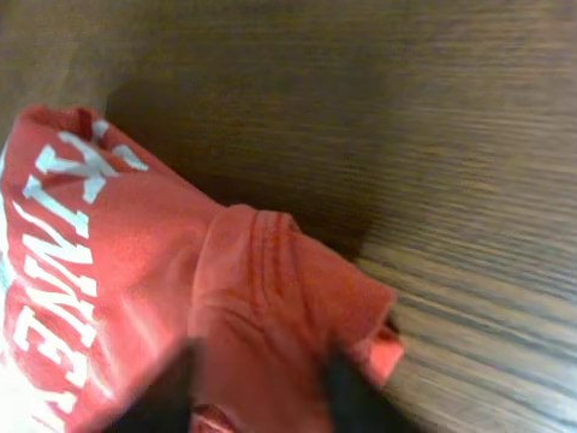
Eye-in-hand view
(1) Let me know whether point [313, 249] is farther from the camera than 20 centimeters. Yes or no?
Solution: No.
(2) Give me the range from the camera to the shirt located at [120, 277].
Solution: 13.2 centimeters.
(3) What's the depth to point [13, 397]?
Solution: 29.2 centimeters.
(4) What's the z-distance of point [125, 248] from the camera?
Solution: 13.0 centimeters.
(5) Can you estimate how far point [356, 67] is from the shirt located at [120, 277]?
Solution: 10.9 centimeters.
(6) checking depth order, point [230, 77] or point [356, 67] nearer the camera?
Solution: Point [356, 67].
(7) I need the depth offset of point [426, 179] relative to point [198, 415], please.
Solution: 4.3 centimeters.
